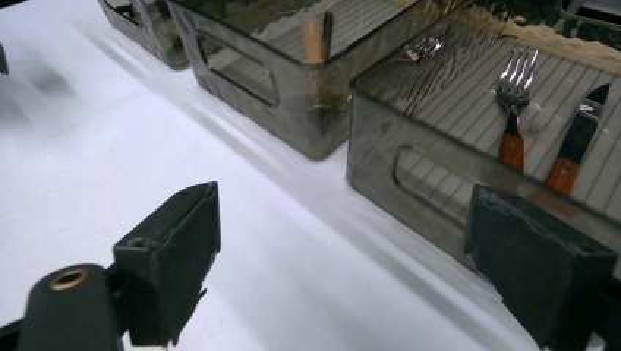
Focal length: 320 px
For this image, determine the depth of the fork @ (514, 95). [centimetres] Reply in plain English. The distance between the lens and the fork @ (514, 95) is 25.4 centimetres.
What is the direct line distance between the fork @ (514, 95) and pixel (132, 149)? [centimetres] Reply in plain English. Pixel (132, 149) lies at a distance from the fork @ (514, 95) of about 30.3 centimetres.
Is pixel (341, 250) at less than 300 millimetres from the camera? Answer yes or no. Yes
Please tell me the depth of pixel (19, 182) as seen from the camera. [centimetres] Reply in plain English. Pixel (19, 182) appears at a camera distance of 22.5 centimetres.
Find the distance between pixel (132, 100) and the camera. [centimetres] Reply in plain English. The depth of pixel (132, 100) is 27.7 centimetres.
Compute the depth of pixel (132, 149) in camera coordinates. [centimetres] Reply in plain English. Pixel (132, 149) appears at a camera distance of 23.9 centimetres.
